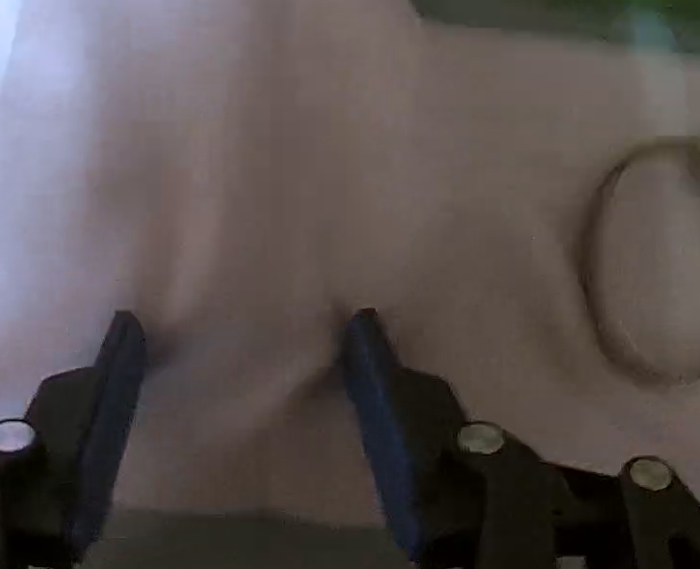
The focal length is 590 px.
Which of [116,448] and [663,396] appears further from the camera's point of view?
[663,396]

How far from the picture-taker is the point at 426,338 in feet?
0.418

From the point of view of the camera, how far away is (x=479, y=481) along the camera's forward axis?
79 millimetres

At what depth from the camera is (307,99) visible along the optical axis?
0.134 meters

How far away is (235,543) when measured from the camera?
116 millimetres

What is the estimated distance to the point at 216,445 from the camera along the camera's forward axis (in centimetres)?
11.9

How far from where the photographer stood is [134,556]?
0.372 ft

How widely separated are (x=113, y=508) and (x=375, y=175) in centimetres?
9.4

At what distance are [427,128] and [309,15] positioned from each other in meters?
0.042

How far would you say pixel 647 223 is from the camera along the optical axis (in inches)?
5.42

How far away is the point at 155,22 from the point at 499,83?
3.52 inches

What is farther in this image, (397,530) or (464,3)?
(464,3)

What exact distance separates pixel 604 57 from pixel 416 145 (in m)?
0.064

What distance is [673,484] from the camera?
3.01 inches

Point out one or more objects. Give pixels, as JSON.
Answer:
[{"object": "thin metal bangle", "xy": [672, 258]}]

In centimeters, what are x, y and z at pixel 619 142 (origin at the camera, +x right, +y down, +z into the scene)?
(7.2, -3.3, 14.1)

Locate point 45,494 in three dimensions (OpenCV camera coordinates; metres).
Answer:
(-0.039, 0.030, 0.069)
